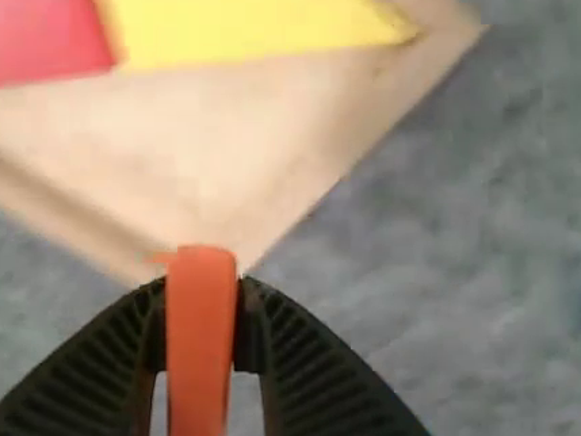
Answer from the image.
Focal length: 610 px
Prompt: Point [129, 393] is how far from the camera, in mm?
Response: 93

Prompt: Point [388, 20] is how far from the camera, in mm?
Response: 139

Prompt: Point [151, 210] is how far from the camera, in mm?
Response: 179

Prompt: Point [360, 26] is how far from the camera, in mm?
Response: 139

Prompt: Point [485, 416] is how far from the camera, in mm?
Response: 232

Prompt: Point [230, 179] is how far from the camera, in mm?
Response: 173

